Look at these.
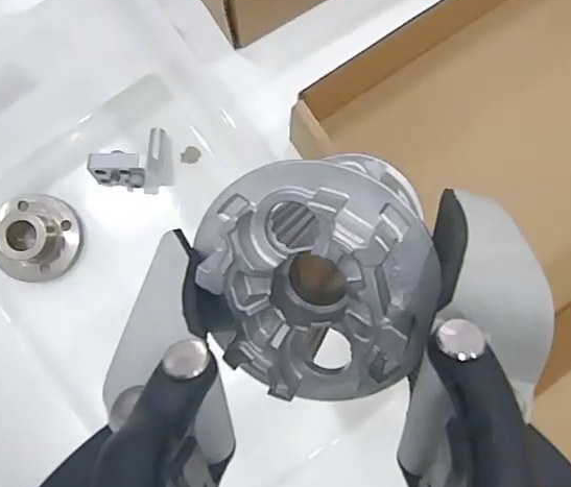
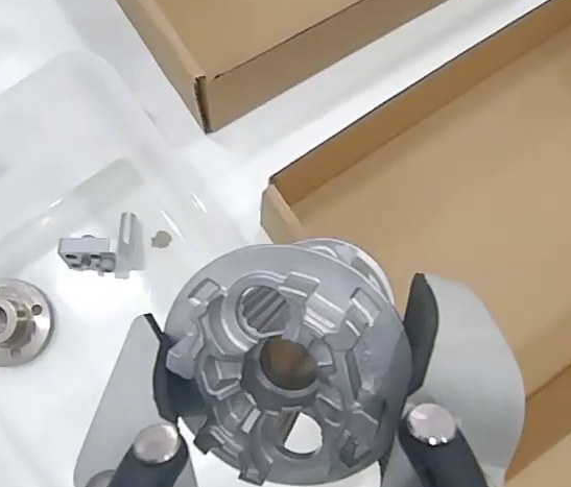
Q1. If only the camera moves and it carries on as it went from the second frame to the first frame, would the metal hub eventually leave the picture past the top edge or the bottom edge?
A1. the top edge

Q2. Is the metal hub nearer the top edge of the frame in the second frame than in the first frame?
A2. no

